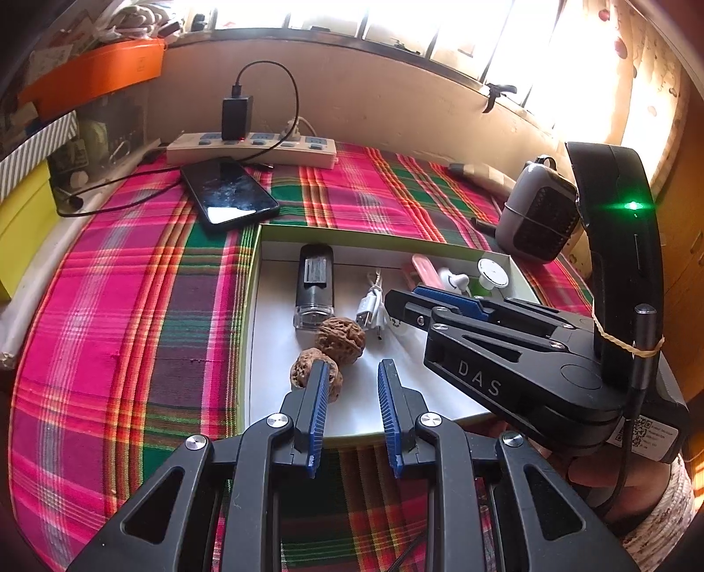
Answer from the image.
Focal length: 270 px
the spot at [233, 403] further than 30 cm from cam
No
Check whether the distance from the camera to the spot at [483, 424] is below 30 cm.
Yes
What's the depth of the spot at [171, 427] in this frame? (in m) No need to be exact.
~0.12 m
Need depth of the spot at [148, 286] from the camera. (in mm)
~167 mm
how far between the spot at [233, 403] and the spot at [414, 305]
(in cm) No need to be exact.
~12 cm
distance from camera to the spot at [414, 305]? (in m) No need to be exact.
~0.16 m
